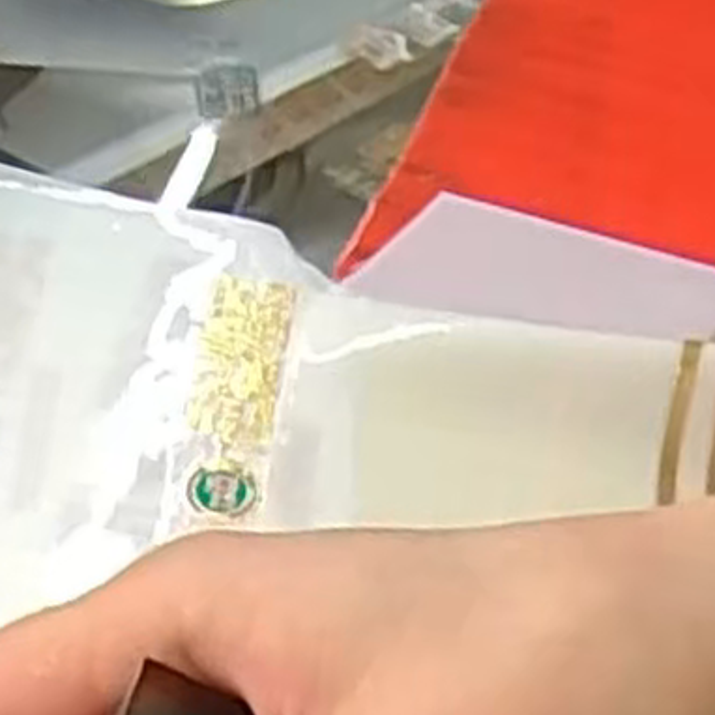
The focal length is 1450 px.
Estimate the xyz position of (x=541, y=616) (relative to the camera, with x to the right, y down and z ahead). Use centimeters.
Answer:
(2.5, 3.5, 20.6)

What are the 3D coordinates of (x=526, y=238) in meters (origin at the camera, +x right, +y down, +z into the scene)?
(0.059, -0.042, 0.519)

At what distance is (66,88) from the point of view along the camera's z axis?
0.673 meters

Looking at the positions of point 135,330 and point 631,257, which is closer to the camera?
point 135,330

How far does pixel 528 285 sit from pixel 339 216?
21.4 centimetres

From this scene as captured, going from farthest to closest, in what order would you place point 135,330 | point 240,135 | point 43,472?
point 240,135 → point 135,330 → point 43,472

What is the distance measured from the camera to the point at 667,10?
62.8 cm

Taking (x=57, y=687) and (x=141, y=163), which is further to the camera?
(x=141, y=163)

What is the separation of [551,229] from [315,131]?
7.76 inches

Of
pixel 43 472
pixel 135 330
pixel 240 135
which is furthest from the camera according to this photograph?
pixel 240 135

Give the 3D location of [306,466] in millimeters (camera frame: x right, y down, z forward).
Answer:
(-15, 32, 423)

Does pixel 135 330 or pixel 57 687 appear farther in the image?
pixel 135 330

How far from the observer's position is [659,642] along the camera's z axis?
0.207m

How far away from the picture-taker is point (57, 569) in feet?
1.277

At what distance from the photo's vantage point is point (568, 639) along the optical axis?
20.3 centimetres

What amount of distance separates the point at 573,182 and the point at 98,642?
14.19 inches

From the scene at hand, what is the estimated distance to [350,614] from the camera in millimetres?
208

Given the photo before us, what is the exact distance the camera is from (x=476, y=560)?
8.45 inches

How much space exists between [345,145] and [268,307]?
24.7cm

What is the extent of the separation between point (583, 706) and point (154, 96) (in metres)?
0.528

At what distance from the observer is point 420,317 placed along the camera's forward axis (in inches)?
18.28

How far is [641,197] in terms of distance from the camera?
0.540 meters
